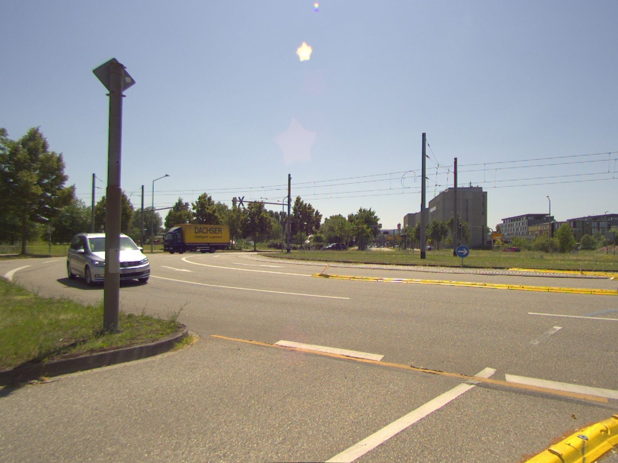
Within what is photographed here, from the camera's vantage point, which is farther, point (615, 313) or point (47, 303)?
point (47, 303)

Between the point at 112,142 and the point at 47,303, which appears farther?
the point at 47,303

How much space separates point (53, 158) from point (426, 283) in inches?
1458

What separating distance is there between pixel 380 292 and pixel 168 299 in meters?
5.15

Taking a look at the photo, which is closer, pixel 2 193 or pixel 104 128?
pixel 104 128

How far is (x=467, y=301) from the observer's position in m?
8.54

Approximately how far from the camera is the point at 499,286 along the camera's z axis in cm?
1089

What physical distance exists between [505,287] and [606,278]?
5228mm

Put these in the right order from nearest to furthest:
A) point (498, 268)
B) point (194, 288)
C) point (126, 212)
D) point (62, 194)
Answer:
point (194, 288), point (498, 268), point (62, 194), point (126, 212)

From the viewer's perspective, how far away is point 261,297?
916 centimetres

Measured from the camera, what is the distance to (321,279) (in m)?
12.7

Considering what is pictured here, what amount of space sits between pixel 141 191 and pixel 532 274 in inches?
1877

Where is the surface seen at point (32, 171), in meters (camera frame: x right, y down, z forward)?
(-26.51, -5.52, 36.46)

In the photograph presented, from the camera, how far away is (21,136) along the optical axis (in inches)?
1370

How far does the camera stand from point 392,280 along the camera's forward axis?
12.1 m

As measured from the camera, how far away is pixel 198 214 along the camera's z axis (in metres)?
63.3

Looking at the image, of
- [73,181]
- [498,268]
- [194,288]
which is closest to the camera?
[194,288]

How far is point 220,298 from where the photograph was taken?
893cm

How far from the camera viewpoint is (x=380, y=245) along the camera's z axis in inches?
1530

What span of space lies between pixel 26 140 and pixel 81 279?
100 ft

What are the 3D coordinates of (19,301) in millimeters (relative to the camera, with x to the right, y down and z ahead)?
(-5436, 1274, 7122)

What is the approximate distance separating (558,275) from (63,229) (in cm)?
8366

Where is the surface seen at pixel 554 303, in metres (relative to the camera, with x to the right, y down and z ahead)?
(5.40, 1.52, 8.35)
